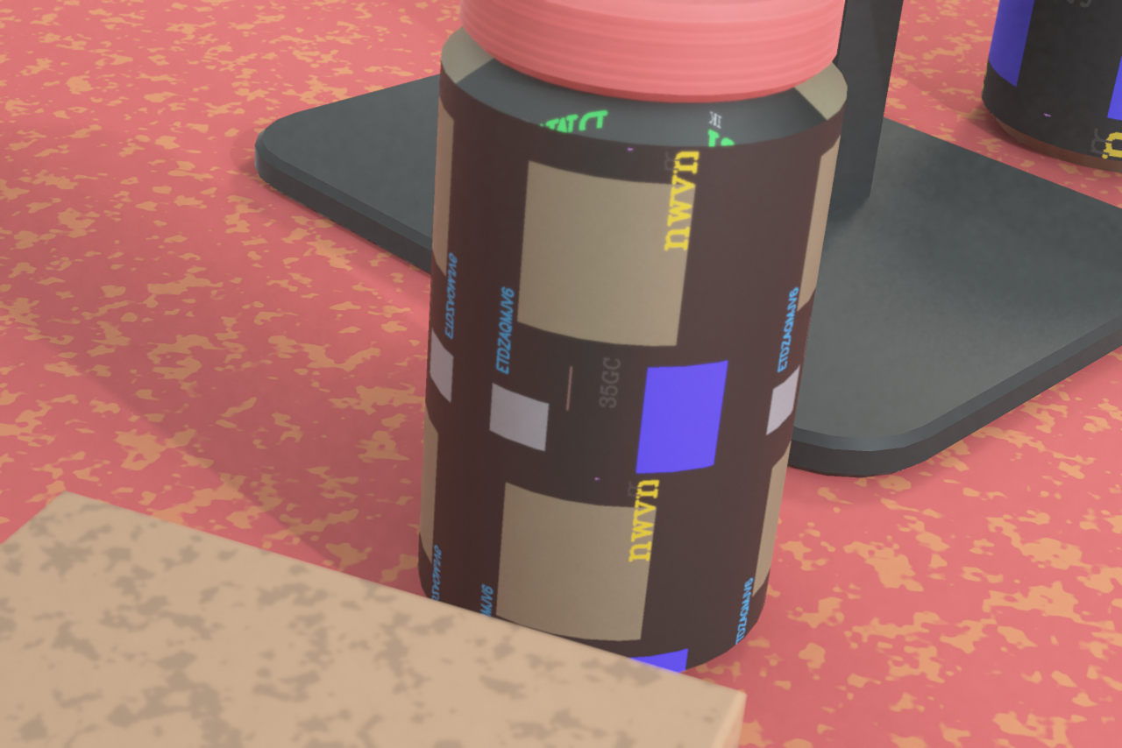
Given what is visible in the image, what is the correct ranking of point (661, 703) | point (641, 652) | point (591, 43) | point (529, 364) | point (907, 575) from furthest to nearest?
point (907, 575)
point (641, 652)
point (529, 364)
point (591, 43)
point (661, 703)

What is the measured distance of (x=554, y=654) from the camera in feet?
0.656

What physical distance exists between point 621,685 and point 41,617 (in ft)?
0.206

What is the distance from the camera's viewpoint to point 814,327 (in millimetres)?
431

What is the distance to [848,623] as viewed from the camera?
348 mm

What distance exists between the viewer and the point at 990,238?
1.582 ft

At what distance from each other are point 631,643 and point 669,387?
0.051m

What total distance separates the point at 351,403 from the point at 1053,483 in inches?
6.04

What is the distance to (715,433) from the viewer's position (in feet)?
0.979

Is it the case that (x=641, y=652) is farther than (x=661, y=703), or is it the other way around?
(x=641, y=652)

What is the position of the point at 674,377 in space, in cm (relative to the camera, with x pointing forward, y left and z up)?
(29.0, -1.8, 0.0)

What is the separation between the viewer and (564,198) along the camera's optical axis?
0.906 ft

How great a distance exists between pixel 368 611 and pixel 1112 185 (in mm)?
398

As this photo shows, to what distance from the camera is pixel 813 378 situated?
1.343 ft

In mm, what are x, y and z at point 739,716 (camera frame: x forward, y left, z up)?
(197, -19, -37)

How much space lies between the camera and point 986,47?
648mm

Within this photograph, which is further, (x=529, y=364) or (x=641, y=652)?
(x=641, y=652)

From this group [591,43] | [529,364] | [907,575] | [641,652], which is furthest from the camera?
[907,575]

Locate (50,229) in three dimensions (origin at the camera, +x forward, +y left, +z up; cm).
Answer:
(46.8, 13.0, 3.7)

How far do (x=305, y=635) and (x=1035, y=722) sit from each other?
173 millimetres

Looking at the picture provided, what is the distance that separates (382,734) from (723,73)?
0.400ft

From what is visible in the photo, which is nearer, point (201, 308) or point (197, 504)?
point (197, 504)

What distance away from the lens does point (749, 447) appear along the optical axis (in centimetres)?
30.5
